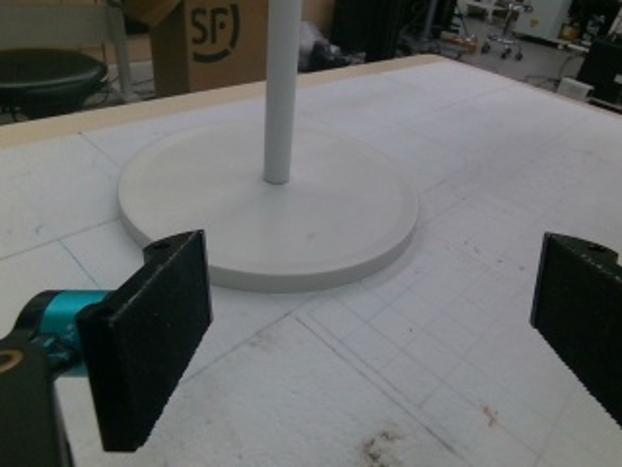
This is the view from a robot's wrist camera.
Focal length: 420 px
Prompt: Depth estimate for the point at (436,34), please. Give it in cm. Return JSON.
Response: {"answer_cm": 358.5}

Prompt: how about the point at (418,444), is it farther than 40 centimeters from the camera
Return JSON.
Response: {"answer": false}

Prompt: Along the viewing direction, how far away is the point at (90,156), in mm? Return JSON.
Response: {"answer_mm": 327}

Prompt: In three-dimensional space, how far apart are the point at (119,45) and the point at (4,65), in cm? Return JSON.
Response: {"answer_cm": 81.5}

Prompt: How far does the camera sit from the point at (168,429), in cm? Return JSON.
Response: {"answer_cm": 16.0}

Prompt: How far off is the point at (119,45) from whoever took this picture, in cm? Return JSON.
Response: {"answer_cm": 173.2}

